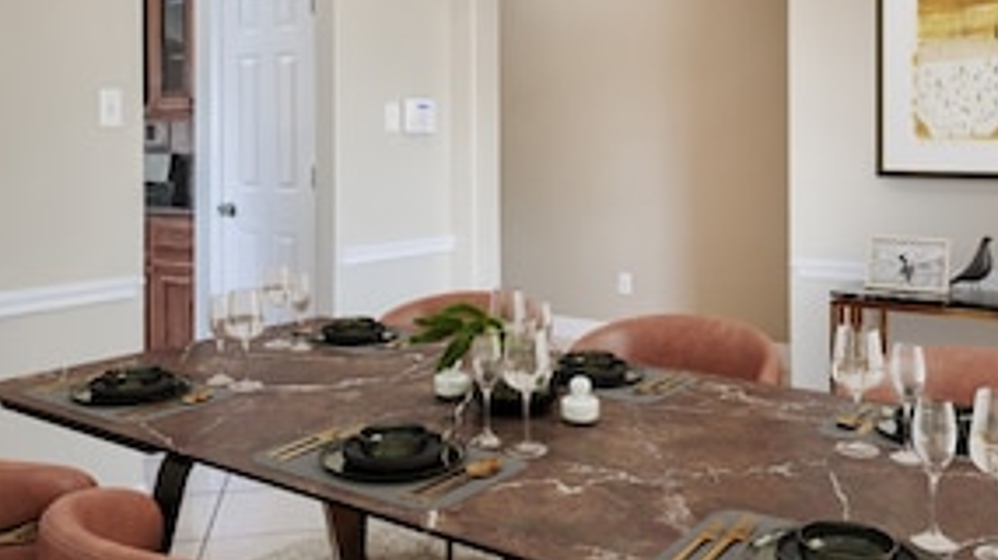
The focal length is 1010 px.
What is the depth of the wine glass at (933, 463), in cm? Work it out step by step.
Edges: (934, 398), (935, 554)
Actual size ≈ 22.1 cm
Apparent size = √((935 − 934)² + (554 − 398)²) = 156 px
Depth = focal length × actual size ÷ apparent size = 1010 × 22.1 ÷ 156 = 143.1 cm
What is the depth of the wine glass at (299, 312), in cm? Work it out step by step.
Edges: (298, 267), (298, 349)
Actual size ≈ 21.2 cm
Apparent size = 349 − 267 = 82 px
Depth = focal length × actual size ÷ apparent size = 1010 × 21.2 ÷ 82 = 261.1 cm
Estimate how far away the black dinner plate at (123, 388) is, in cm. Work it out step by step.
Edges: (71, 393), (189, 383)
Actual size ≈ 25.3 cm
Apparent size = √((189 − 71)² + (393 − 383)²) = 118 px
Depth = focal length × actual size ÷ apparent size = 1010 × 25.3 ÷ 118 = 216.6 cm
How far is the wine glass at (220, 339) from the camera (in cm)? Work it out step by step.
Edges: (223, 291), (222, 385)
Actual size ≈ 22.4 cm
Apparent size = √((223 − 222)² + (385 − 291)²) = 94 px
Depth = focal length × actual size ÷ apparent size = 1010 × 22.4 ÷ 94 = 240.7 cm
